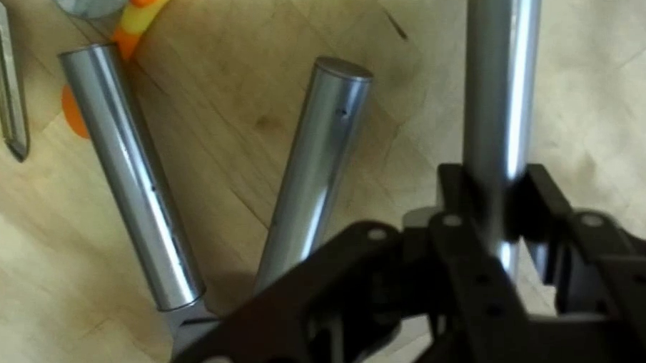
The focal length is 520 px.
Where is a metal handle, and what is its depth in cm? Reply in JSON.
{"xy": [115, 123], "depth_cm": 17.8}
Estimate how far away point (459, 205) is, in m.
0.139
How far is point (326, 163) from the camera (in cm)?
16.4
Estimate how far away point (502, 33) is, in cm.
13.9
